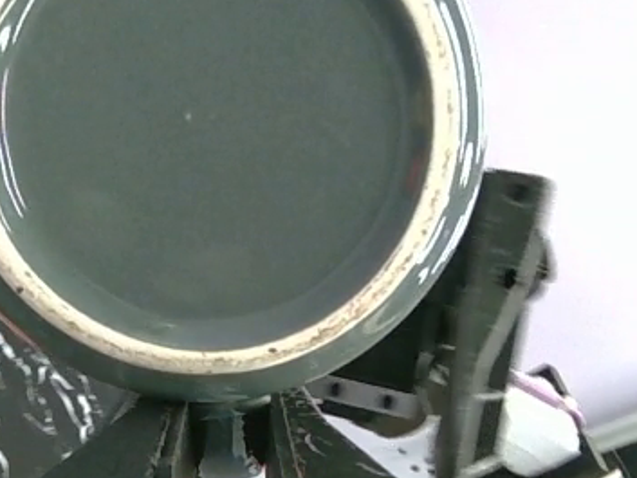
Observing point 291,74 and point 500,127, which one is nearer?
point 291,74

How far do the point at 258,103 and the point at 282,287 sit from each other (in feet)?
0.087

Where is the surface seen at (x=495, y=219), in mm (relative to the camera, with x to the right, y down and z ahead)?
(59, -6, 244)

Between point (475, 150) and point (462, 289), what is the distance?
5.51 inches

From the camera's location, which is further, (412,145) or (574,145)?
(574,145)

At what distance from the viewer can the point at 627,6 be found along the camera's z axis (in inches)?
28.80

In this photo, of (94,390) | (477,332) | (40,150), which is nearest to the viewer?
(40,150)

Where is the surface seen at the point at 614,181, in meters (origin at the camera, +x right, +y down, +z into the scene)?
(0.312, -0.060, 0.786)

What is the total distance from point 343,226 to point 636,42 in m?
0.736

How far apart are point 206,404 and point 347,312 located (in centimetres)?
2.8

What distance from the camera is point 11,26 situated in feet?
0.314

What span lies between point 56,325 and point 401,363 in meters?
0.195

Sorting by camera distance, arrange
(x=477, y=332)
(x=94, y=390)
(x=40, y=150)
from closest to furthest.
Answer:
(x=40, y=150), (x=477, y=332), (x=94, y=390)

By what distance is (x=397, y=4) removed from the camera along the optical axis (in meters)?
0.099

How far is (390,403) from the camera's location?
26.7 centimetres

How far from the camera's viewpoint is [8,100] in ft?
0.317

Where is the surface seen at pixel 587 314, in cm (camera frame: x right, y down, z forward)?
(30.6, 8.8, 83.6)

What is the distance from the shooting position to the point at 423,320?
0.271 meters

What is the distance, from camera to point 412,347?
27.3 cm

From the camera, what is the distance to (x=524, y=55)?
2.451 ft

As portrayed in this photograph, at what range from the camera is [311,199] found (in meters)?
0.102

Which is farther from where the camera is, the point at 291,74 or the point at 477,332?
the point at 477,332
